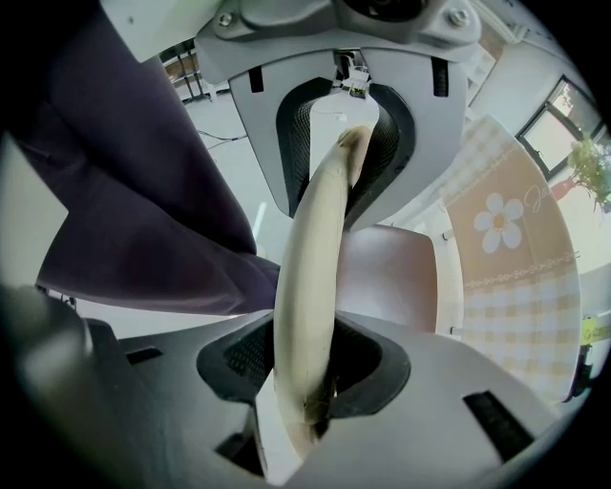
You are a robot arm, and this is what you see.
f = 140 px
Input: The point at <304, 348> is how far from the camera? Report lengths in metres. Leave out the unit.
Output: 0.064
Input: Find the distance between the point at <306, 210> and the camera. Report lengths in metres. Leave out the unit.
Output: 0.086
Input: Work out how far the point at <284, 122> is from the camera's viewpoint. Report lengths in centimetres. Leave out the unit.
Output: 6.4
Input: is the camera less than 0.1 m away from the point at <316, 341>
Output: Yes
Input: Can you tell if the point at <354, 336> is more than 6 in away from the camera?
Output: No
